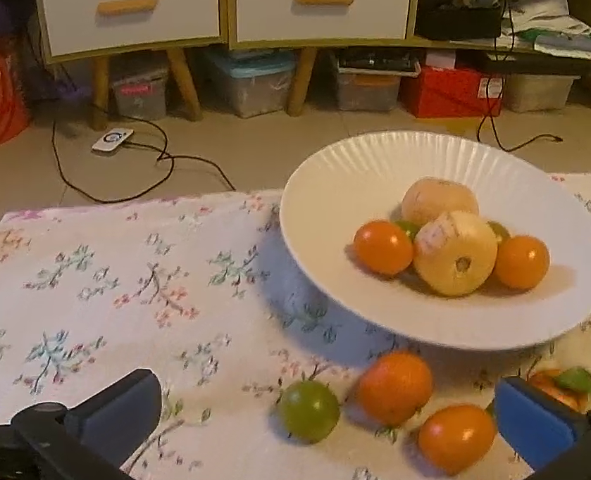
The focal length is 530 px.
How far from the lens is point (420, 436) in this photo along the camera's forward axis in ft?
0.758

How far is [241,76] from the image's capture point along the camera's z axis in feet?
3.620

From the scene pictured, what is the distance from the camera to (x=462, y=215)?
0.295 metres

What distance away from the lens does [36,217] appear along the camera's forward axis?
37.3 cm

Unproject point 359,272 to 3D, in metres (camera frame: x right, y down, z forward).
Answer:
(0.037, 0.019, 0.304)

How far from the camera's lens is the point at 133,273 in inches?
12.82

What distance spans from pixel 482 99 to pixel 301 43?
0.460 m

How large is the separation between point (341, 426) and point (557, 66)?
1.216 metres

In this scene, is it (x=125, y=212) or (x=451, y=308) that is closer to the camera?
(x=451, y=308)

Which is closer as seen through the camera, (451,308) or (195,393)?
(195,393)

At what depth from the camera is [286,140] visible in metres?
1.101

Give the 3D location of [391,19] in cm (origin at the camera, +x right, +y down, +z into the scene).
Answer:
(19.7, -47.0, 103.3)

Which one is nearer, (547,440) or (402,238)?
(547,440)

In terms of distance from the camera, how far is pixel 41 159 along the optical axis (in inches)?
41.38

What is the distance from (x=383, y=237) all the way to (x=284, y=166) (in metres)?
0.747

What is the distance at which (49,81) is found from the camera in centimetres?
111.6

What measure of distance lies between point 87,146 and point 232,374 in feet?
3.154

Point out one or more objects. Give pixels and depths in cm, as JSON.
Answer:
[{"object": "floral cloth", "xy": [84, 283], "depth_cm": 32.0}, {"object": "white ribbed plate", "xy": [577, 226], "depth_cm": 32.2}]
